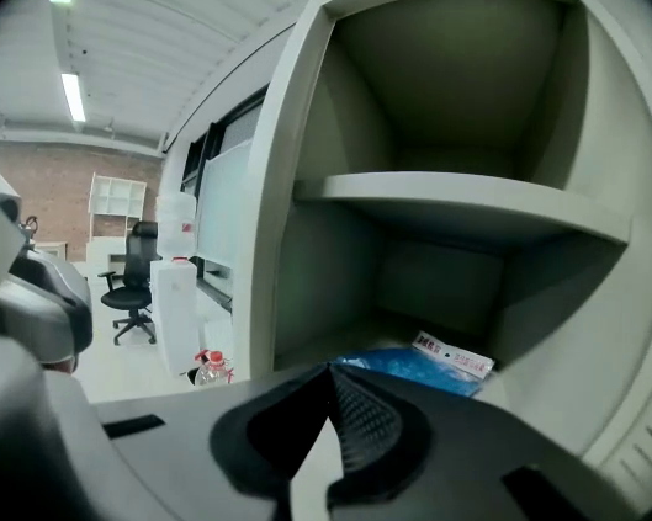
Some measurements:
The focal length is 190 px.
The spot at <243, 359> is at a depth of 15cm.
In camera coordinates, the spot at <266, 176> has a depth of 13cm.
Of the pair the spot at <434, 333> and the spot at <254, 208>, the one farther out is the spot at <434, 333>.
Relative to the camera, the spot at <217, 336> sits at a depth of 125cm.
